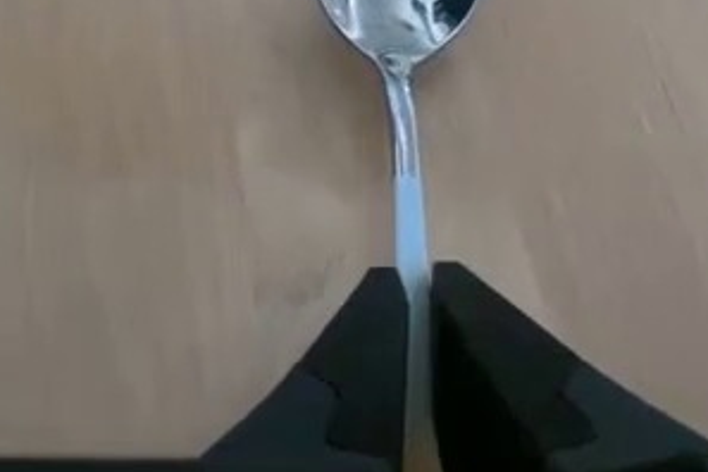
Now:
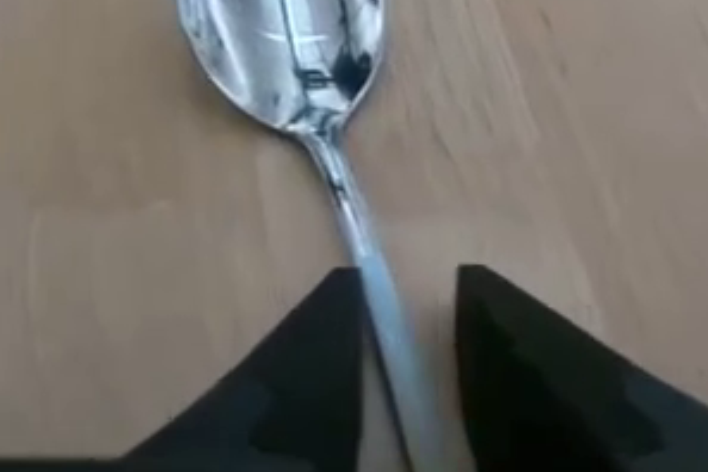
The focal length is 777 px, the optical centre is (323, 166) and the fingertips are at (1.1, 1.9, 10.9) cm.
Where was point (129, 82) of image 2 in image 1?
[126, 57]
